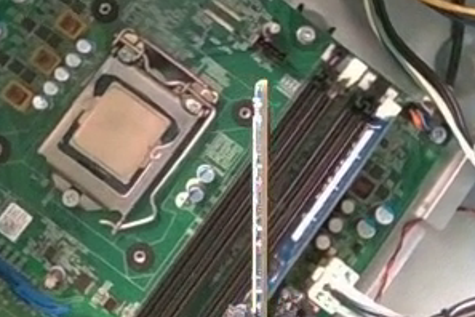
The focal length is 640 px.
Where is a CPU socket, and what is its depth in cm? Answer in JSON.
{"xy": [141, 112], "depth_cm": 26.7}
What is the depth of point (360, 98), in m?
0.269
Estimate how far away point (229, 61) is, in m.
0.277
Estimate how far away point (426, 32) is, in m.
0.295
